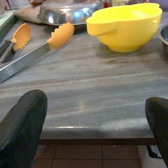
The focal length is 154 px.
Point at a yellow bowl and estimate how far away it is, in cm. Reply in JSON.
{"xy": [126, 26], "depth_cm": 20.7}
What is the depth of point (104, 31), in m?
0.215
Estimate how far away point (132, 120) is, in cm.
14.1
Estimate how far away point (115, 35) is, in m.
0.223
